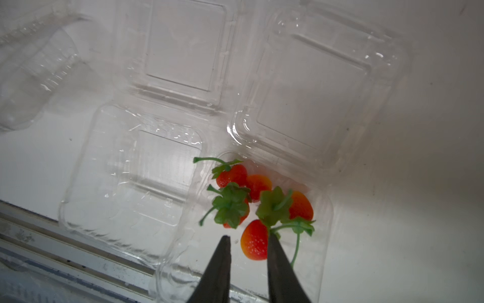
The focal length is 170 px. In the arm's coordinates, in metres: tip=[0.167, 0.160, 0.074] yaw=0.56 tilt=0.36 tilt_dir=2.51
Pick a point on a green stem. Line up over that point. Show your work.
Green stem: pixel (214, 207)
Spot straight below the gripper: (250, 213)
Gap right in the image ≈ -0.029 m
Gap up in the image ≈ 0.002 m
Image right, in the arm's axes = (cos(yaw), sin(yaw)) = (cos(0.56), sin(0.56)) = (0.847, 0.531)
Image up, in the arm's axes = (-sin(yaw), cos(yaw)) = (-0.531, 0.847)
Move = gap right × image right + gap up × image up = -0.029 × (0.847, 0.531) + 0.002 × (-0.531, 0.847) = (-0.026, -0.014) m
Target = tip + move = (0.167, 0.160) + (-0.026, -0.014) = (0.141, 0.146) m
Distance to move = √((-0.026)² + (-0.014)²) = 0.030 m
Lined up already (within 0.02 m)? 0.030 ≥ 0.02, so no
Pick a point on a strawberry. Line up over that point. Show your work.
Strawberry: pixel (254, 240)
Spot straight below the gripper: (250, 213)
Gap right in the image ≈ 0.003 m
Gap up in the image ≈ -0.020 m
Image right, in the arm's axes = (cos(yaw), sin(yaw)) = (cos(0.56), sin(0.56)) = (0.847, 0.531)
Image up, in the arm's axes = (-sin(yaw), cos(yaw)) = (-0.531, 0.847)
Move = gap right × image right + gap up × image up = 0.003 × (0.847, 0.531) + (-0.020) × (-0.531, 0.847) = (0.013, -0.015) m
Target = tip + move = (0.167, 0.160) + (0.013, -0.015) = (0.180, 0.145) m
Distance to move = √(0.013² + (-0.015)²) = 0.01985 m
Lined up already (within 0.02 m)? 0.01985 < 0.02, so yes
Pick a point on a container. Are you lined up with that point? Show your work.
Container: pixel (263, 82)
Spot straight below the gripper: (250, 213)
Gap right in the image ≈ 0.006 m
Gap up in the image ≈ 0.096 m
Image right, in the arm's axes = (cos(yaw), sin(yaw)) = (cos(0.56), sin(0.56)) = (0.847, 0.531)
Image up, in the arm's axes = (-sin(yaw), cos(yaw)) = (-0.531, 0.847)
Move = gap right × image right + gap up × image up = 0.006 × (0.847, 0.531) + 0.096 × (-0.531, 0.847) = (-0.046, 0.084) m
Target = tip + move = (0.167, 0.160) + (-0.046, 0.084) = (0.121, 0.244) m
Distance to move = √((-0.046)² + 0.084²) = 0.096 m
Lined up (within 0.02 m)? 0.096 ≥ 0.02, so no
